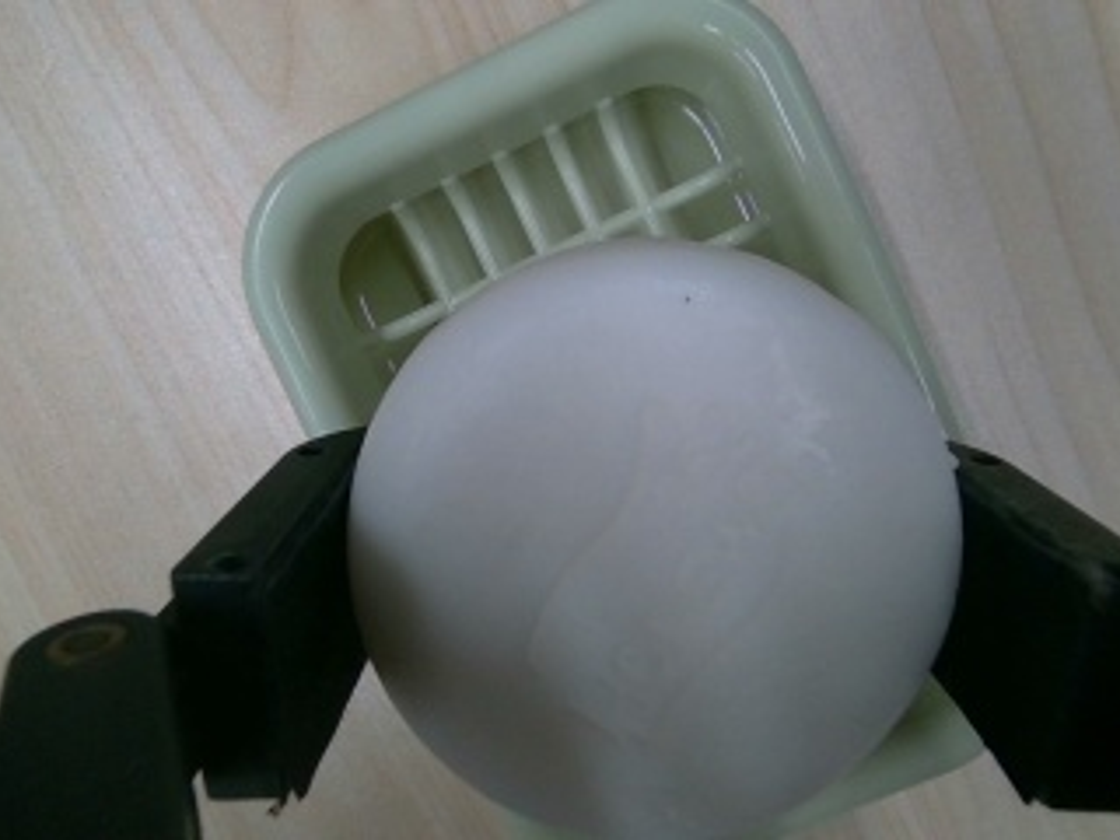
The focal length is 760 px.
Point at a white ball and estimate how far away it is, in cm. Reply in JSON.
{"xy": [656, 526], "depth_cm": 7.0}
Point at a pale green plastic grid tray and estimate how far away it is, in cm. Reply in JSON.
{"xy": [635, 127], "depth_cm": 11.3}
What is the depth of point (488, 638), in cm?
7.3
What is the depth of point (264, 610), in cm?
6.5
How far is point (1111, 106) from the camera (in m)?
0.131
